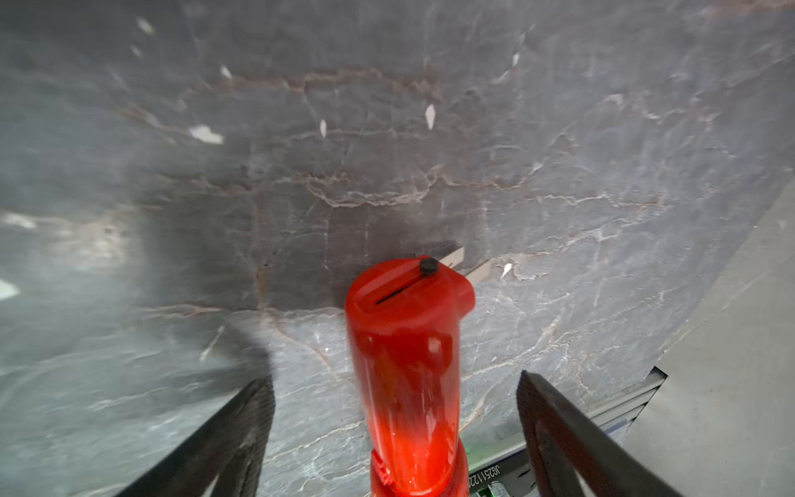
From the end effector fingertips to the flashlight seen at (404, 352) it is 29 millimetres.
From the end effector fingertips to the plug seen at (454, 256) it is 52 millimetres.
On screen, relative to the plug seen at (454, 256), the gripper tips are lower.
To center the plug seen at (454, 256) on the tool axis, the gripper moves 23 millimetres to the right and 31 millimetres up.
